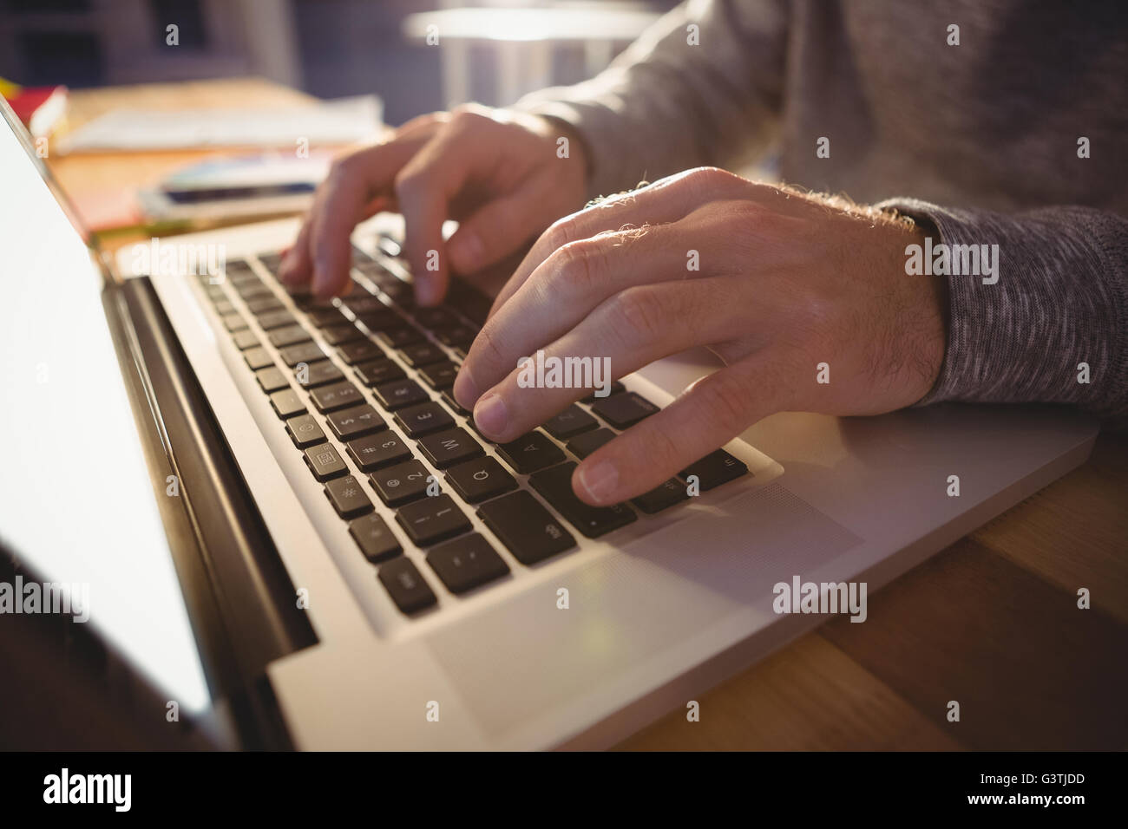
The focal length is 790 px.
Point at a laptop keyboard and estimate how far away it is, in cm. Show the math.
Location: (422, 428)
Endpoints: (201, 280), (593, 537)
Size in pixels = √((593 - 201)² + (537 - 280)²) = 469 px
True size ≈ 15.7 cm
Depth = focal length × true size / size in pixels = 790 × 15.7 / 469 = 26.4 cm
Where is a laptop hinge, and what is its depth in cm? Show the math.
Location: (207, 518)
Endpoints: (130, 281), (282, 745)
Size in pixels = √((282 - 130)² + (745 - 281)²) = 488 px
True size ≈ 14.4 cm
Depth = focal length × true size / size in pixels = 790 × 14.4 / 488 = 23.3 cm
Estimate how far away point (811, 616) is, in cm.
20.8
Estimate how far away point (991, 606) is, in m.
0.219
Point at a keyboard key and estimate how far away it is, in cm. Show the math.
Location: (575, 506)
Endpoints: (534, 475), (617, 528)
Size in pixels = √((617 - 534)² + (528 - 475)²) = 98 px
True size ≈ 2.9 cm
Depth = focal length × true size / size in pixels = 790 × 2.9 / 98 = 23.4 cm
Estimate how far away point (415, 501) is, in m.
0.231
